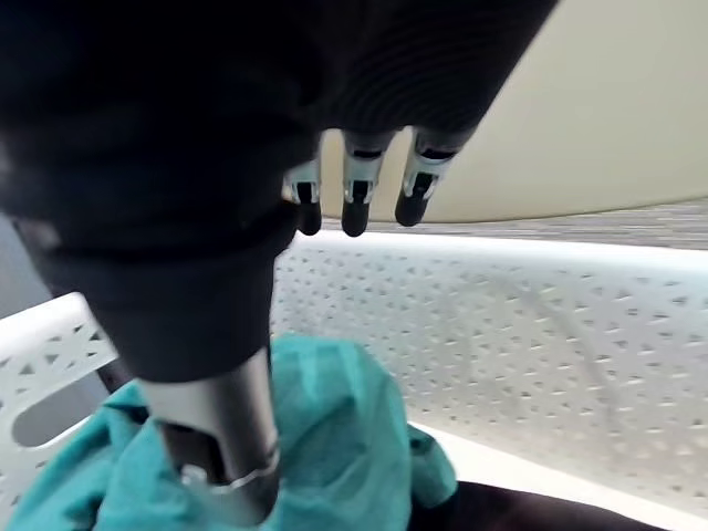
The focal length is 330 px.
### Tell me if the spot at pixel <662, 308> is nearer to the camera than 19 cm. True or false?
True.

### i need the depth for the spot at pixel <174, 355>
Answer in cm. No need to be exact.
About 6 cm.

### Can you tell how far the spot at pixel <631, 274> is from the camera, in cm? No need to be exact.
About 13 cm.

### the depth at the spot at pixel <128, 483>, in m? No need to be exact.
About 0.10 m.

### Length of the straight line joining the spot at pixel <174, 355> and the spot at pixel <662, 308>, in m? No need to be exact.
About 0.17 m.

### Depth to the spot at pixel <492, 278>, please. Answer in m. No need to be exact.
About 0.16 m.

